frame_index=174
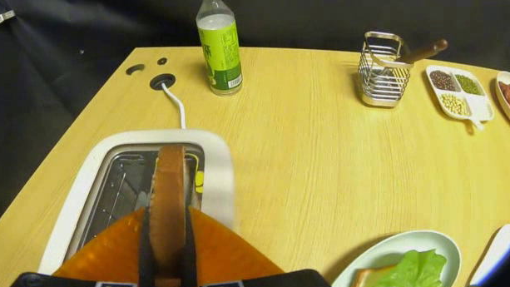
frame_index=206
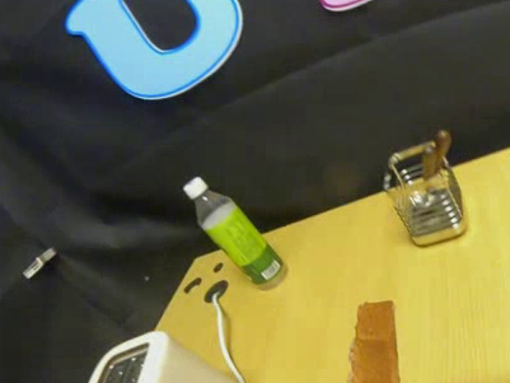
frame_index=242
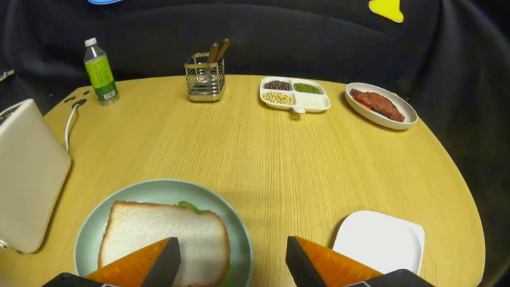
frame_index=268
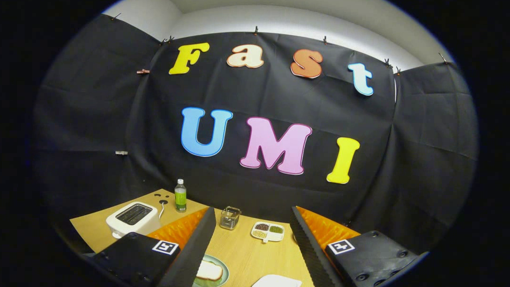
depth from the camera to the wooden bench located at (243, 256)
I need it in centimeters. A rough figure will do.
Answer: 44
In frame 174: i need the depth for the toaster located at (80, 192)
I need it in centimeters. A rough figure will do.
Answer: 18
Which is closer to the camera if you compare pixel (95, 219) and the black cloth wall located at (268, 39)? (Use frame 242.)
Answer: pixel (95, 219)
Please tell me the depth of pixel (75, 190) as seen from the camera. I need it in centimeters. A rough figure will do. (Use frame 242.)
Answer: 24
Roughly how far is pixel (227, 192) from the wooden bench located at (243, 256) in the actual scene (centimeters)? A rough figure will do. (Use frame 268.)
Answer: 46
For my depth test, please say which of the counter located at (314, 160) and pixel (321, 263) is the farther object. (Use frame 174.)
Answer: counter located at (314, 160)
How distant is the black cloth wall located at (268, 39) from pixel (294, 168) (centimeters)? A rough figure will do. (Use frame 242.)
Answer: 46
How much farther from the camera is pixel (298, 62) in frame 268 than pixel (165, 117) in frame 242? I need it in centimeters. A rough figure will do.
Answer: 38
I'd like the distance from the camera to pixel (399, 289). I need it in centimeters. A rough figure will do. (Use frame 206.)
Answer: 44
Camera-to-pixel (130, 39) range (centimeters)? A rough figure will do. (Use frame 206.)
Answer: 69
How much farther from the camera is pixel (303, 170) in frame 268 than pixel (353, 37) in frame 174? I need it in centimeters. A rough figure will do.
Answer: 24
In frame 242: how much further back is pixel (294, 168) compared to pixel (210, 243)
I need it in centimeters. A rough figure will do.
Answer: 12
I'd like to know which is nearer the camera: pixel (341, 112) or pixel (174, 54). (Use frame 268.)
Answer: pixel (341, 112)
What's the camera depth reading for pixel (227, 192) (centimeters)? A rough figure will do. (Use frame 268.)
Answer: 85
